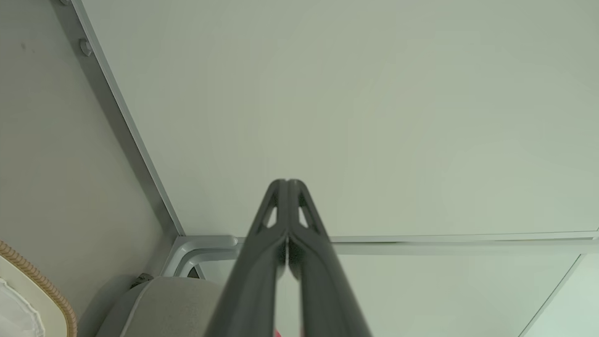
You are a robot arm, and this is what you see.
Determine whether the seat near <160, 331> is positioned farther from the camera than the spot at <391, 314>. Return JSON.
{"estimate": false}
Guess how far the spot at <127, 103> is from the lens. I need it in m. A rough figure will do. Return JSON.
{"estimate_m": 0.66}
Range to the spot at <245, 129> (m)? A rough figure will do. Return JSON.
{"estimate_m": 0.70}
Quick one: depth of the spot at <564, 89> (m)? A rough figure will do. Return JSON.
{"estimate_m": 0.61}
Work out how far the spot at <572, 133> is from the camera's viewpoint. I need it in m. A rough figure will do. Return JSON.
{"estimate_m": 0.66}
